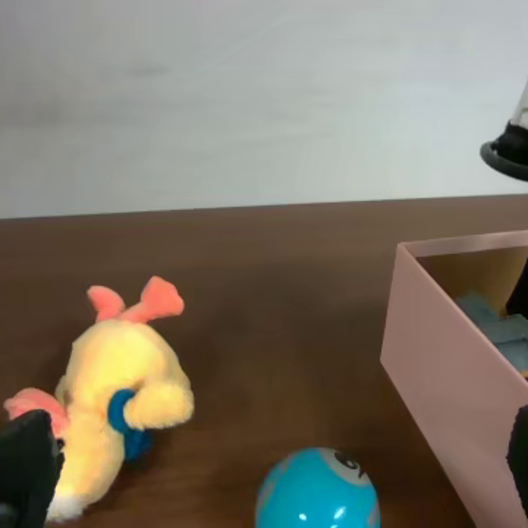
In the wrist camera's image, what's the vertical gap between the ball and the gripper's pointing direction in m? Leave out the unit. Use signs: + is up.
-0.108
